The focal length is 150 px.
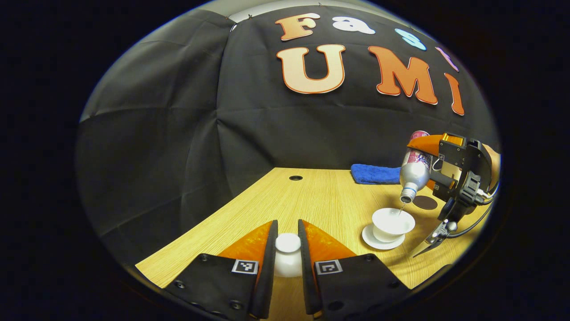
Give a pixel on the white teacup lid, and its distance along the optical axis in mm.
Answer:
(287, 255), 90 mm

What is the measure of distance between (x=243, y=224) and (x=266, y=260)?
0.754 feet

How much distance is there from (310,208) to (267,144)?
1.391 ft

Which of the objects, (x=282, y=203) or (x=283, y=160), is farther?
(x=283, y=160)

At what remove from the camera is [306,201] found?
0.39 meters

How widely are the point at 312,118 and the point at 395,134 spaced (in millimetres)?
393

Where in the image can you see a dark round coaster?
(425, 203)

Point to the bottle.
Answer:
[414,169]

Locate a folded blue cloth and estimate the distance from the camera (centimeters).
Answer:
[373,173], 50.5 centimeters

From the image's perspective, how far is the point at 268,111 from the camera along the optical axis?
2.008ft

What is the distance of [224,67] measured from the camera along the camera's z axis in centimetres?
53.6

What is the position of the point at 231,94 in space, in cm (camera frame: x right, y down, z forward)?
(-27.0, -38.2, 59.2)

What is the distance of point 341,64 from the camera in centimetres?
44.1

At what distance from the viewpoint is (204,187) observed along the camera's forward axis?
575mm

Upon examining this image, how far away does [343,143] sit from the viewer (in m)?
0.59

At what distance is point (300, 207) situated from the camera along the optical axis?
0.36m

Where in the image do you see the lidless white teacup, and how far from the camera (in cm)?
(392, 221), 17.3 cm

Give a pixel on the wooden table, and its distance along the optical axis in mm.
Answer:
(311, 200), 396 mm

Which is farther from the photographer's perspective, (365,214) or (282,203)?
(282,203)

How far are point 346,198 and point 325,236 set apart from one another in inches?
12.84

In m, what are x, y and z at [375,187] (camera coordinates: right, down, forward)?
(0.324, 0.100, 0.441)

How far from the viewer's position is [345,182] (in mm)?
511
